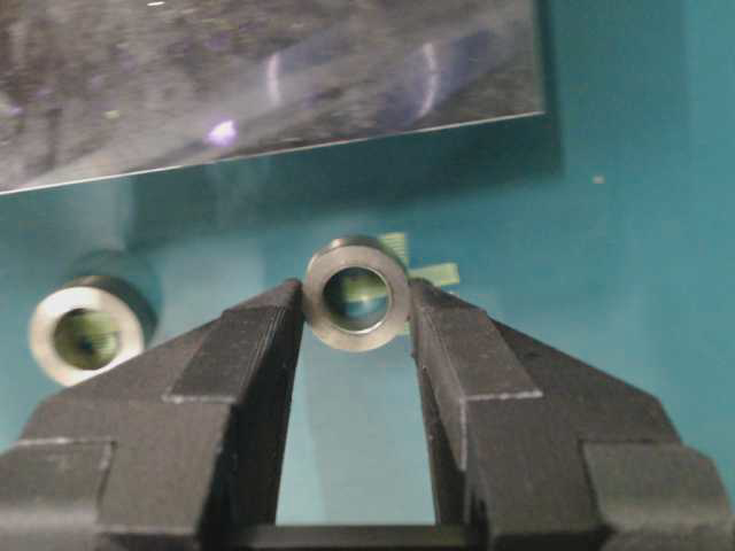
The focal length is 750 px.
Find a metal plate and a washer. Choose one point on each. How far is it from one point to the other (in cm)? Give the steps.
Metal plate: pixel (116, 86), depth ≈ 13.7 cm
Washer: pixel (358, 257), depth ≈ 16.3 cm
Offset in the image plane ≈ 5.4 cm
Depth offset = 16.3 - 13.7 = 2.6 cm
Distance = √(offset in the image plane² + depth offset²) = √(5.4² + 2.6²) = 6.0 cm
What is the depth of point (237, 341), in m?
0.113
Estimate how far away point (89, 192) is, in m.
0.168
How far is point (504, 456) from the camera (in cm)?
8.2
